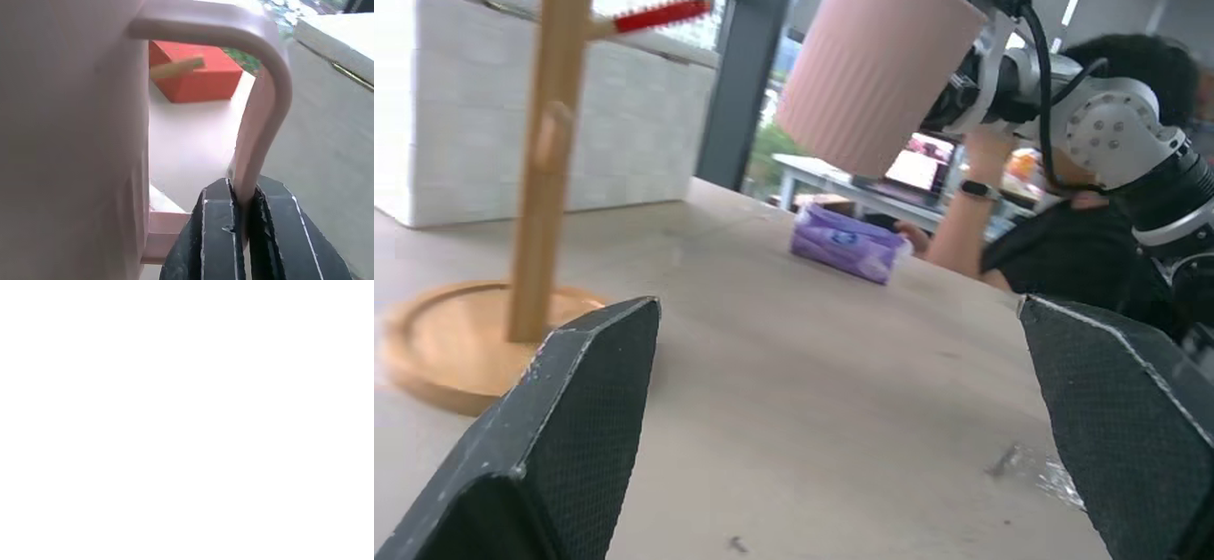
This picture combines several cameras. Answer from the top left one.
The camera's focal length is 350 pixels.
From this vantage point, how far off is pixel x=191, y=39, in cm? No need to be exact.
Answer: 7
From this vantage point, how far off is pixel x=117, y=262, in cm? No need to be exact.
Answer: 10
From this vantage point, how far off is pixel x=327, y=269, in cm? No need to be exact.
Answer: 6
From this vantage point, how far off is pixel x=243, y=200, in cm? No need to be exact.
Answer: 8
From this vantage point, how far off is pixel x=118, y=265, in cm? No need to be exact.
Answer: 10
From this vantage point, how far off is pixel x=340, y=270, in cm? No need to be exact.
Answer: 6
